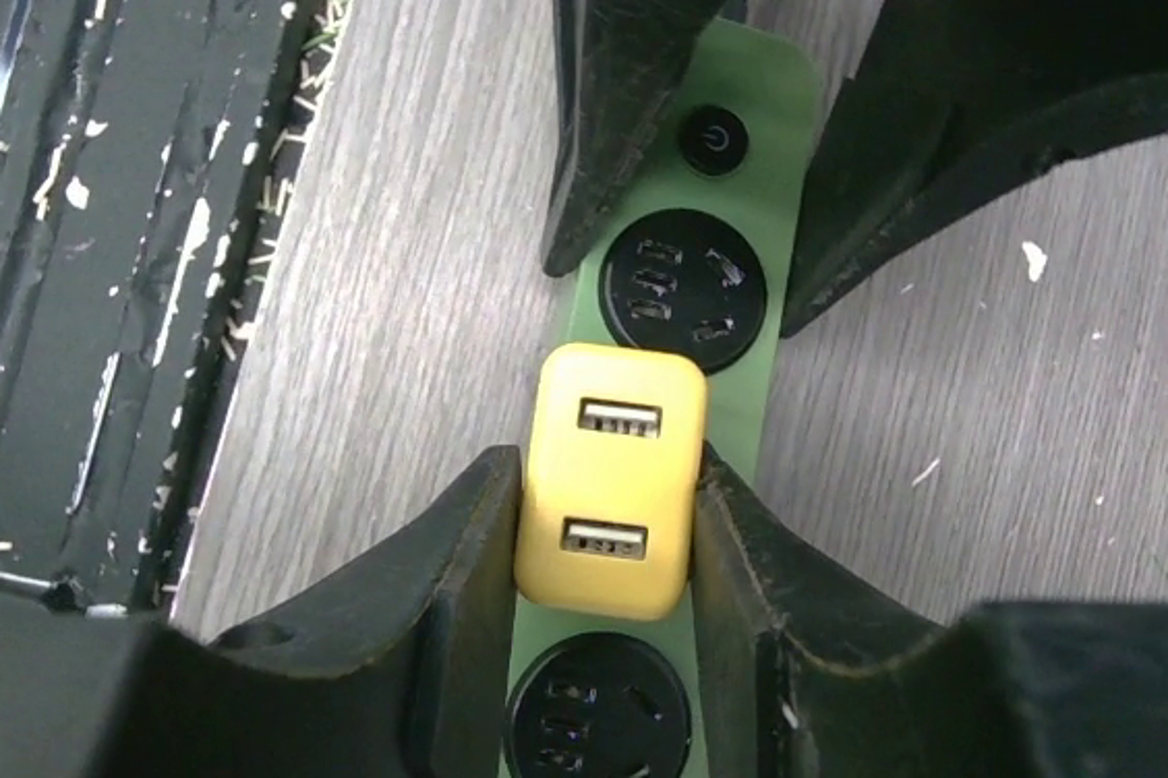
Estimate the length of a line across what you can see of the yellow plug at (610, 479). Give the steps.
Real size ≈ 3.9 cm
Edge pixels: (595, 613), (626, 347)
Size in pixels = √((626 − 595)² + (613 − 347)²) = 268 px
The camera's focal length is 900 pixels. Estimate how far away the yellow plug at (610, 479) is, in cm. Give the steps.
Depth = focal length × real size / size in pixels = 900 × 3.9 / 268 = 13.1 cm
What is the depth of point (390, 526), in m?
0.221
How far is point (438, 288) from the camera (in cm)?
22.3
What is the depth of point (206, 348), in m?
0.216
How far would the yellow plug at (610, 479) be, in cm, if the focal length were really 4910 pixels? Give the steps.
Depth = focal length × real size / size in pixels = 4910 × 3.9 / 268 = 71.5 cm
